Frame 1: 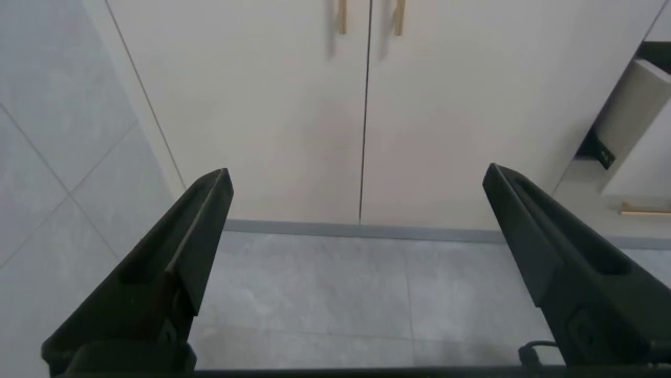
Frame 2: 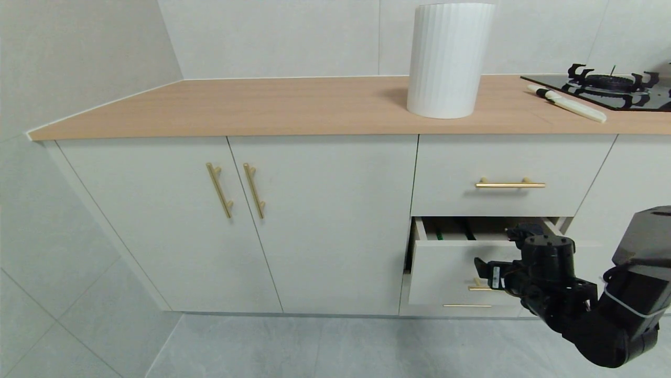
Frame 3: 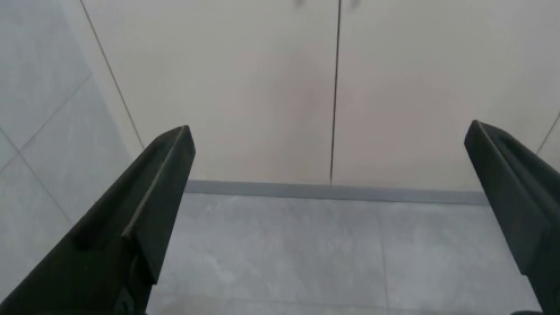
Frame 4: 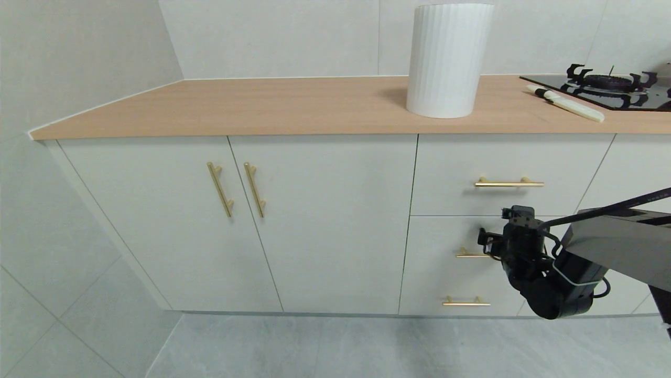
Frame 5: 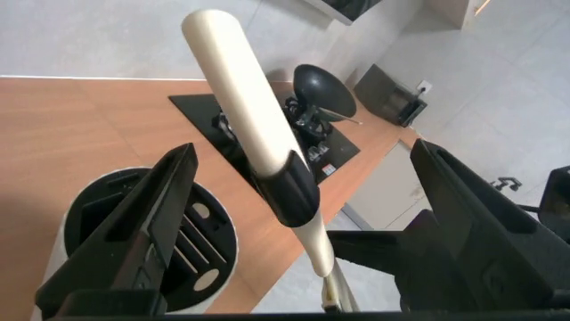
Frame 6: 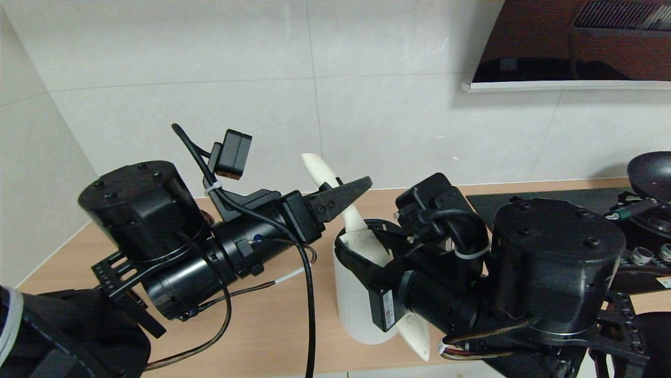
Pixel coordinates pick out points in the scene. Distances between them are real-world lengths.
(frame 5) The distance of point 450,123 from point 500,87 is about 0.358 meters.
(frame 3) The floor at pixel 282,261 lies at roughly 0.872 meters from the camera.
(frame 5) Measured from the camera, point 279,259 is 0.584 meters away.
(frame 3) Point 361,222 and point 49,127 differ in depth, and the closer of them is point 49,127.
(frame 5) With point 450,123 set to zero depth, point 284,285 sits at -0.473 meters.
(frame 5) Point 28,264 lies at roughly 0.334 meters from the camera.
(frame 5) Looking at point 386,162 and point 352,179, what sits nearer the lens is point 352,179.
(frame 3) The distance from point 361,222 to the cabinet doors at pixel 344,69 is 0.441 meters.
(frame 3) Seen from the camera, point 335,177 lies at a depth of 0.844 meters.
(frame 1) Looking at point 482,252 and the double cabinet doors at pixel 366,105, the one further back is point 482,252.
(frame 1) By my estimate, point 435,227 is 0.848 meters from the camera.
